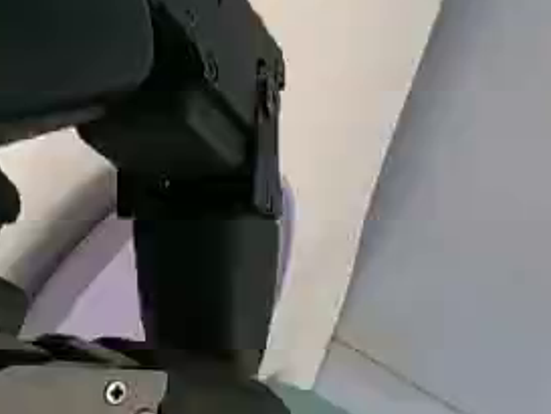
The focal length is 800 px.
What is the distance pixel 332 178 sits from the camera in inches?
18.76

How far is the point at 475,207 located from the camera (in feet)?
1.750

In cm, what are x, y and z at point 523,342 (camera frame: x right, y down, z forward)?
(16.1, 9.0, 54.0)

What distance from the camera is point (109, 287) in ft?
0.970

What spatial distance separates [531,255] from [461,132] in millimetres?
89

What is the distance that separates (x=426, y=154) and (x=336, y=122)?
0.116 meters

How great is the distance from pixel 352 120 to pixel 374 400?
24.4 cm

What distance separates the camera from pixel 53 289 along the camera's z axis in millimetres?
243

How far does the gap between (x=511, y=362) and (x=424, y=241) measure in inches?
3.90

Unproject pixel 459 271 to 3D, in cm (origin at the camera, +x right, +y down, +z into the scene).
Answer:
(12.1, 4.4, 54.9)

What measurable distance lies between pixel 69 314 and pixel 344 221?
0.309 metres

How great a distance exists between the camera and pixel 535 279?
0.527m

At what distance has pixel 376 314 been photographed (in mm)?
587

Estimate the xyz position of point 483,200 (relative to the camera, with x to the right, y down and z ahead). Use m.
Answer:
(0.130, -0.003, 0.531)

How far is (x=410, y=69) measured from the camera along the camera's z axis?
51.8cm

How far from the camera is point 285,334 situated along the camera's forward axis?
1.713 ft

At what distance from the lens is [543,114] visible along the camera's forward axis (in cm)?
50.2
